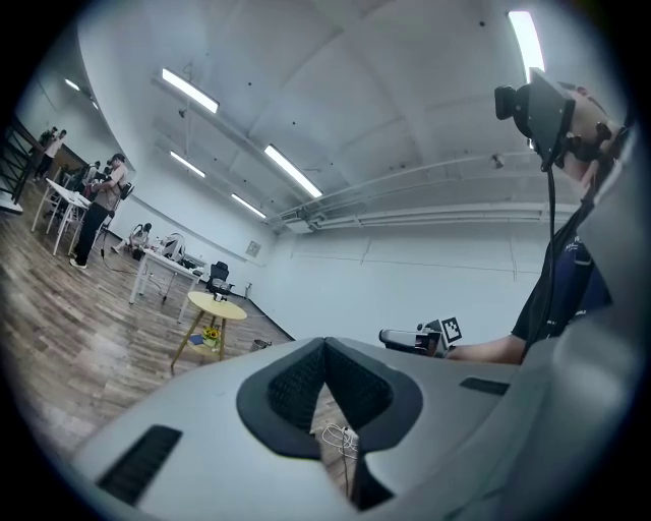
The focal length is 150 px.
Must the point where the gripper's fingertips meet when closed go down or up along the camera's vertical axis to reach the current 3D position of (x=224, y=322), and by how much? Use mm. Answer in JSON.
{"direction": "down", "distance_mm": 574}

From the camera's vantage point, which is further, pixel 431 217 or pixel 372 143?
pixel 372 143

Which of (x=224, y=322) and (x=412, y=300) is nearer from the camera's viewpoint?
(x=224, y=322)

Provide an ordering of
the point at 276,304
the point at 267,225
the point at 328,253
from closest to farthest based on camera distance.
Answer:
1. the point at 328,253
2. the point at 276,304
3. the point at 267,225

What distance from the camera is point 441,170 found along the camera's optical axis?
2.214 metres

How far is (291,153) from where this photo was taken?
9.958 ft

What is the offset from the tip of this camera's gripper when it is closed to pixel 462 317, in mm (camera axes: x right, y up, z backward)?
(1866, -779, -1497)

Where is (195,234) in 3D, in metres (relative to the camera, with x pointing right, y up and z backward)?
(-4.646, 0.818, -4.538)

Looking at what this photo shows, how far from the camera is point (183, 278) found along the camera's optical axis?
3.954 meters

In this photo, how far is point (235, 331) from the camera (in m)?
2.536

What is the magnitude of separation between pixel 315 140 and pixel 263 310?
498.3 cm

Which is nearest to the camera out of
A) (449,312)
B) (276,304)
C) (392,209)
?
(449,312)

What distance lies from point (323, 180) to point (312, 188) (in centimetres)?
114.4

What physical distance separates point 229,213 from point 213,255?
1755 millimetres

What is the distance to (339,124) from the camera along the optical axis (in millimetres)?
2186

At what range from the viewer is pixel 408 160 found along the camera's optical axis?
240.8 centimetres

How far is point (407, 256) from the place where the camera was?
257.7 centimetres

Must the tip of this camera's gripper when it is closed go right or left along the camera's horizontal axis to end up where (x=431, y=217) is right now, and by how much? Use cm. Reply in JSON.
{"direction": "right", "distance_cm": 160.1}

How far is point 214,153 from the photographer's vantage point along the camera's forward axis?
3.311 meters

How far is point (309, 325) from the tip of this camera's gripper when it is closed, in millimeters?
3537

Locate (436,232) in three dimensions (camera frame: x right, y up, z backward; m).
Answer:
(1.994, 0.443, -2.378)

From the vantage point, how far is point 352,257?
11.184 feet

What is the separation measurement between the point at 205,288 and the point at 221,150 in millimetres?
3661

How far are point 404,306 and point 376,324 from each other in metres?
0.541

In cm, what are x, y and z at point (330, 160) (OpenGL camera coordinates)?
(10.5, 208.8, -298.1)

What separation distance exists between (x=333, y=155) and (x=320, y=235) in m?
2.310

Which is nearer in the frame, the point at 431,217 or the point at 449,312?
the point at 449,312
